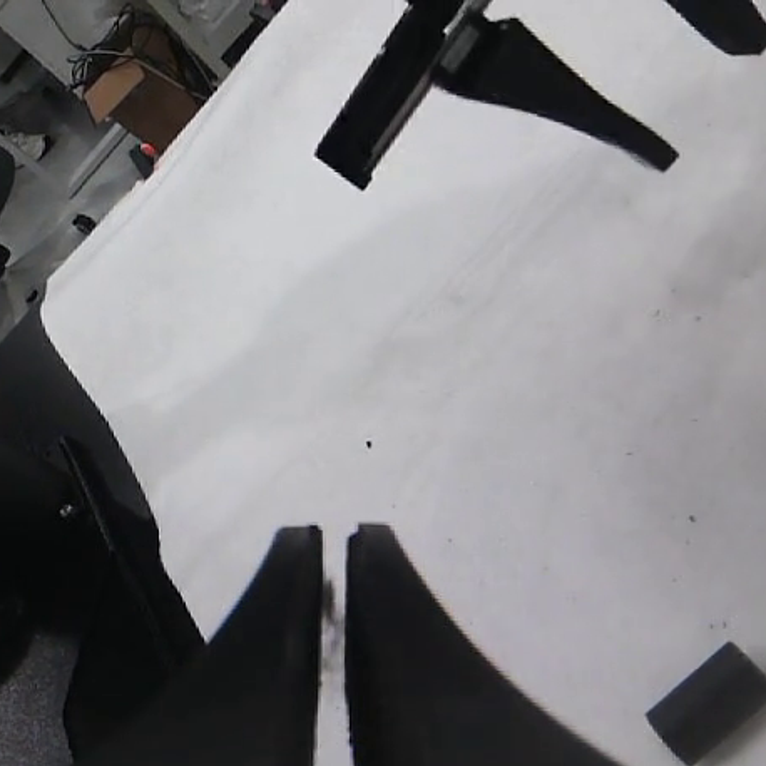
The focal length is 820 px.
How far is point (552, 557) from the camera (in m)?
0.300
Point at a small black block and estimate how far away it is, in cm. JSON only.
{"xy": [713, 704], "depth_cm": 23.3}
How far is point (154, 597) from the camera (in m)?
0.420
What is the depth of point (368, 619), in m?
0.091
